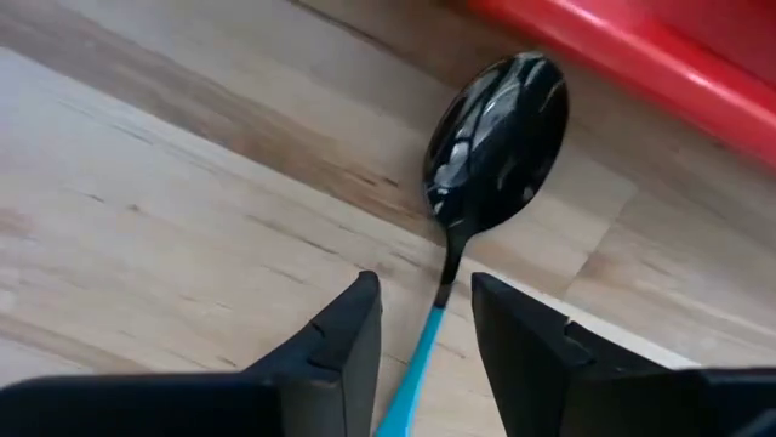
remaining fingertip advance to the blue-and-white handle (cm) ... 1.6
finger alignment to the blue-and-white handle (cm; use signs: + is right and up) ... [-1.0, -6.7]
claw alignment to the dark spoon (cm; use signs: + is right and up) ... [+1.6, +4.0]
the dark spoon camera range (cm) ... 10.1
